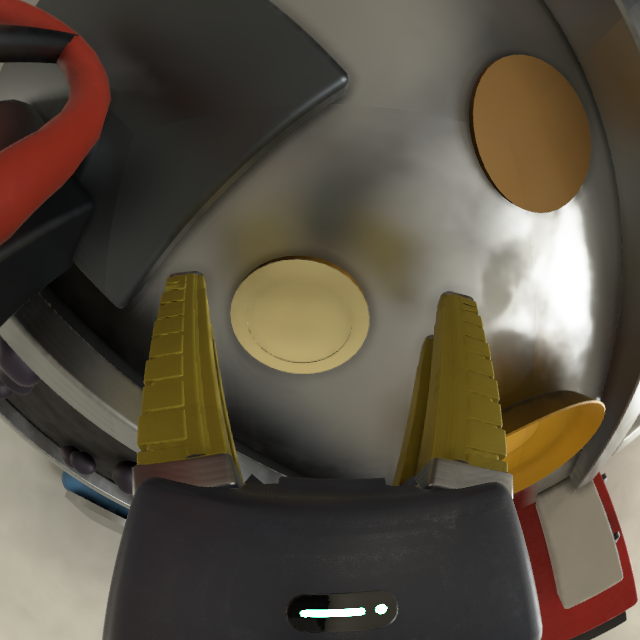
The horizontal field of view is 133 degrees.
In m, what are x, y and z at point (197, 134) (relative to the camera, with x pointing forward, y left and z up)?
(0.089, 0.051, 0.078)

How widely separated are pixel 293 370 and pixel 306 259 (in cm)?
8.7

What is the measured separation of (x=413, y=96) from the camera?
0.100 metres

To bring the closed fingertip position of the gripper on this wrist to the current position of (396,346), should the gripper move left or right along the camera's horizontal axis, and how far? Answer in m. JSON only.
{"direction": "right", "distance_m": 0.054}

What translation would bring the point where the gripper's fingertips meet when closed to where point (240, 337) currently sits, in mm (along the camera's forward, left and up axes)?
(35, 56, -15)

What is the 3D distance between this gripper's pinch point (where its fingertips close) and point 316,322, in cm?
2.9

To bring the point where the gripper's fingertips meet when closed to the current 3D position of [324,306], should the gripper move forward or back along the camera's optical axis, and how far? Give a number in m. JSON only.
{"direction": "forward", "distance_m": 0.021}

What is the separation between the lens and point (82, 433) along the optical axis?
25.5 cm

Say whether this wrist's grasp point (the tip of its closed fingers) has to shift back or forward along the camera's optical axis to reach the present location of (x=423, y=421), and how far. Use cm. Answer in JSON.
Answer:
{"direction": "back", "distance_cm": 4.3}

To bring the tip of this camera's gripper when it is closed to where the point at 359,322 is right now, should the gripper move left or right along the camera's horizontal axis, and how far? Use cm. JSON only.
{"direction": "right", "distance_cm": 2.4}

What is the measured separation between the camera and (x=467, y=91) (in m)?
0.093

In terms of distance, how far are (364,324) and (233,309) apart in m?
0.084

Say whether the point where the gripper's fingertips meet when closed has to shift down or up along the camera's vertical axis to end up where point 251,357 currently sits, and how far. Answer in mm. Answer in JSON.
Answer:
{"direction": "down", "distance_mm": 32}

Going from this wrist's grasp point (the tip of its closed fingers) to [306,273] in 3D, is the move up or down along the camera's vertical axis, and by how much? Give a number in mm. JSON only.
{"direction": "up", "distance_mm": 23}

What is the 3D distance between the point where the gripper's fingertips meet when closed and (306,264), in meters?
0.029

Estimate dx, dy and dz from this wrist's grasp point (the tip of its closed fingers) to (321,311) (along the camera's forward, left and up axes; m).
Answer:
(0.023, 0.000, 0.002)

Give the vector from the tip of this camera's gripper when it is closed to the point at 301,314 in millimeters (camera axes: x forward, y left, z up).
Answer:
(25, 13, 0)

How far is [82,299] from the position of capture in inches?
6.77

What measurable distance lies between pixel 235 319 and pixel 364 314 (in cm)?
8.3

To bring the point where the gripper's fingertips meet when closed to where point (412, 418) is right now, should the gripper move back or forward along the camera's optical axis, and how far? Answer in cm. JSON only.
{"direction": "back", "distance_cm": 3.9}
